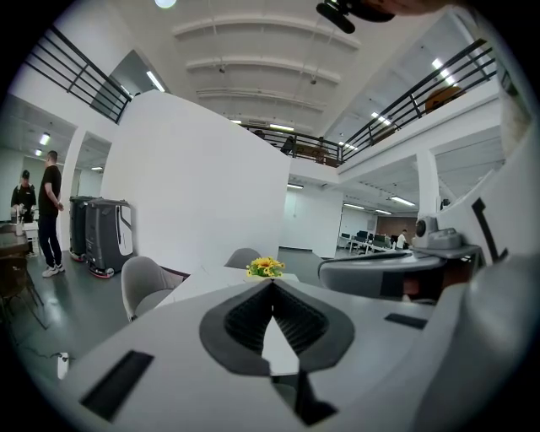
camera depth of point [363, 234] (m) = 4.87
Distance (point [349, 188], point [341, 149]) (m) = 1.27
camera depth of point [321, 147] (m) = 3.60
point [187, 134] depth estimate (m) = 1.70
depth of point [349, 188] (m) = 3.70
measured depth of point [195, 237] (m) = 1.73
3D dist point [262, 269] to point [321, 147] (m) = 4.17
